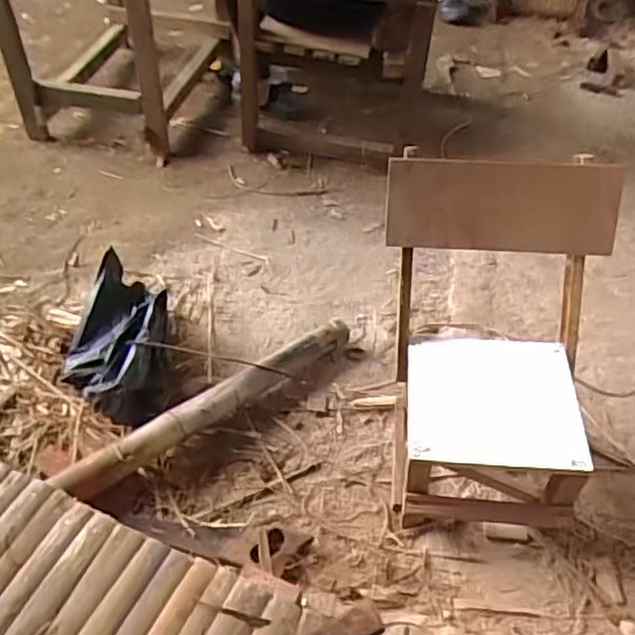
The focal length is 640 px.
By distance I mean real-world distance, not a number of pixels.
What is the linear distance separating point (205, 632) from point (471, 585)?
2.168 ft

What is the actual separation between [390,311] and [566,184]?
0.571 meters

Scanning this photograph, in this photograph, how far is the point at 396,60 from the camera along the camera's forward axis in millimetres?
1677

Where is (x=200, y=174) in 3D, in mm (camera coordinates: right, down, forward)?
(-348, -426, 1901)

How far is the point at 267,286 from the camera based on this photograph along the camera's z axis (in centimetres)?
159.4

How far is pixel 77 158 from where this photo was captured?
77.34 inches

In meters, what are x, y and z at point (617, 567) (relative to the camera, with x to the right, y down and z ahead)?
(0.520, 0.433, 1.108)

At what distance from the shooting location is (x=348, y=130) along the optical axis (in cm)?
216.8

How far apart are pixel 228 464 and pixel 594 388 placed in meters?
0.800

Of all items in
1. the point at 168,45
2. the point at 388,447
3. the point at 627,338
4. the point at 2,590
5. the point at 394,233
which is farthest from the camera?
the point at 168,45

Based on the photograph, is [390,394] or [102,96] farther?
[102,96]

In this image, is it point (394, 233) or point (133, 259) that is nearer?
point (394, 233)

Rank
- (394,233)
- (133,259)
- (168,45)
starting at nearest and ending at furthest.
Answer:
1. (394,233)
2. (133,259)
3. (168,45)

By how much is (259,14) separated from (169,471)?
3.941 ft

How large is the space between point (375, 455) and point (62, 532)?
74.0cm

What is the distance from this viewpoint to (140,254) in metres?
1.635

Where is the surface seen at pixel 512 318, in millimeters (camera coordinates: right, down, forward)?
(464, 3, 1521)

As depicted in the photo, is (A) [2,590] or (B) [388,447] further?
(B) [388,447]

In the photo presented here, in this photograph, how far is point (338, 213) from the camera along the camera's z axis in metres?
1.796

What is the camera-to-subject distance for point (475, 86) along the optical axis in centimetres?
225.3

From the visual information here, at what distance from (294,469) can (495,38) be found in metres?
1.999

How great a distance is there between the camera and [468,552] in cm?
112.6

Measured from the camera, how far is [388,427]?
1.307 m
